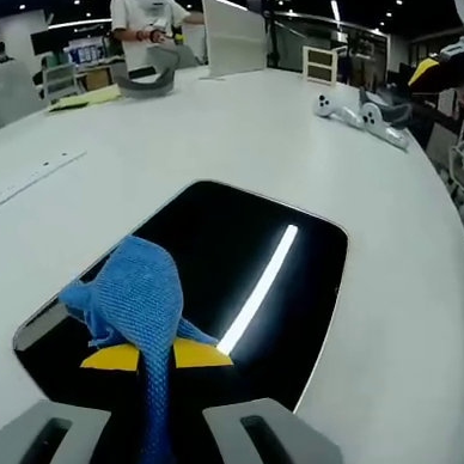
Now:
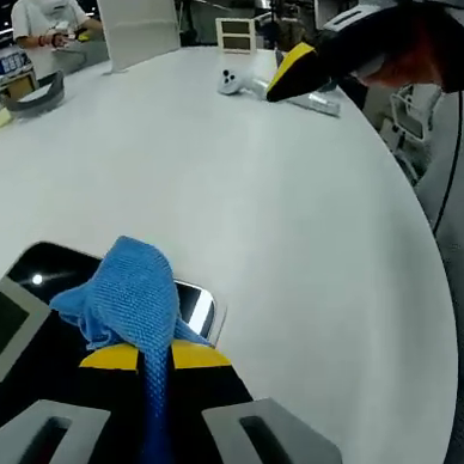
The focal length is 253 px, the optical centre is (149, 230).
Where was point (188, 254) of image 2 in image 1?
[318, 209]
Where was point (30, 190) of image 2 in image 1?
[171, 149]
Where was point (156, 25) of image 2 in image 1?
[248, 42]
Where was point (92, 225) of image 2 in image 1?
[242, 180]
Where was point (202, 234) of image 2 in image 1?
[325, 200]
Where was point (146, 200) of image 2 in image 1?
[280, 173]
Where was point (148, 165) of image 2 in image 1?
[275, 152]
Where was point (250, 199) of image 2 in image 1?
[350, 188]
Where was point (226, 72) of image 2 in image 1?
[322, 97]
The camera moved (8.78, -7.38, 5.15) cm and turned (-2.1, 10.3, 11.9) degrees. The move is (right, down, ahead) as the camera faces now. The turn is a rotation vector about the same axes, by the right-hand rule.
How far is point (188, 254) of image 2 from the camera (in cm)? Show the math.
In image 1: (318, 209)
Lens distortion: too large to triangulate
Estimated depth ≈ 17.5 cm
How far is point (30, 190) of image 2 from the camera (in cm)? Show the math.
In image 1: (171, 149)
Lens distortion: too large to triangulate
Estimated depth ≈ 27.7 cm
